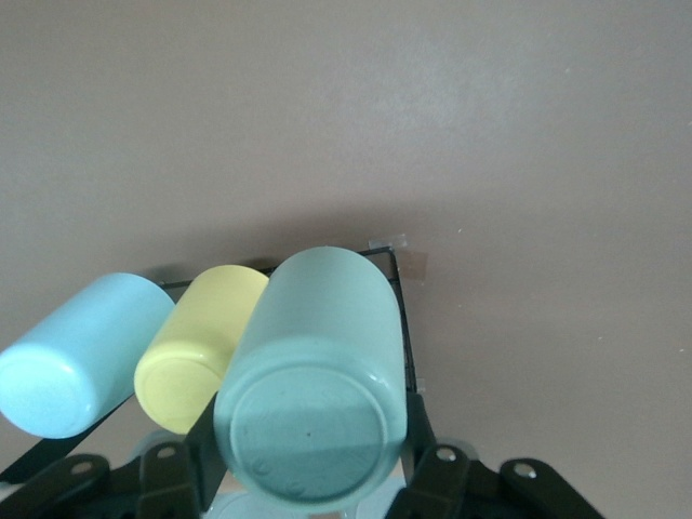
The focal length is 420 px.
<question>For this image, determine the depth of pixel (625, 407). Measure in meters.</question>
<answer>Around 0.355 meters</answer>
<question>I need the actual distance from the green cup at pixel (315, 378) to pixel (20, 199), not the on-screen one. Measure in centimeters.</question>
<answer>Around 37.0 centimeters</answer>
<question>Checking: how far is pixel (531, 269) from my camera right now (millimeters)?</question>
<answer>Around 333 millimeters</answer>
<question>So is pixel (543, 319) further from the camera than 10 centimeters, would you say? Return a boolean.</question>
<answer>True</answer>
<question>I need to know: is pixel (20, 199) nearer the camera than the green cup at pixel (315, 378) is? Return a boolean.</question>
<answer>False</answer>
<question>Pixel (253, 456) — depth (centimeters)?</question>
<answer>Around 11.6 centimeters</answer>
